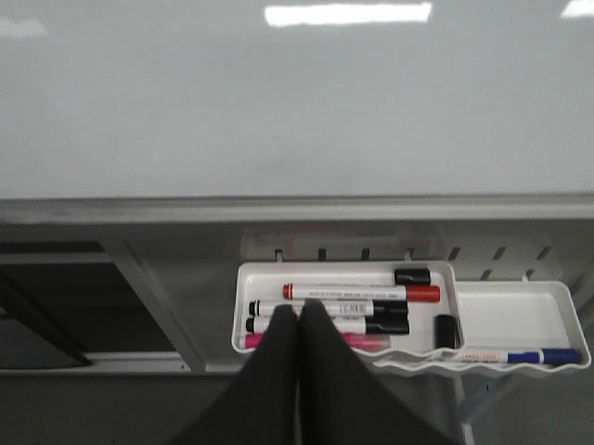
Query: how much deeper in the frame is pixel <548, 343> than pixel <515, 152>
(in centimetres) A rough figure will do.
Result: My estimate is 15 cm.
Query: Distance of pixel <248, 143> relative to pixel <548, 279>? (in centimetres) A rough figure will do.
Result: 34 cm or so.
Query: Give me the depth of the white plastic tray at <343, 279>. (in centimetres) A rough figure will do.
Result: Somewhere near 42 cm.
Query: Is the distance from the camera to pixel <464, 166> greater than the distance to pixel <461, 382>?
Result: No
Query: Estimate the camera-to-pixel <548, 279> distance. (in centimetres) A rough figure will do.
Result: About 45 cm.
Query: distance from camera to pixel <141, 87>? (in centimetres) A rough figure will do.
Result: Maybe 27 cm.
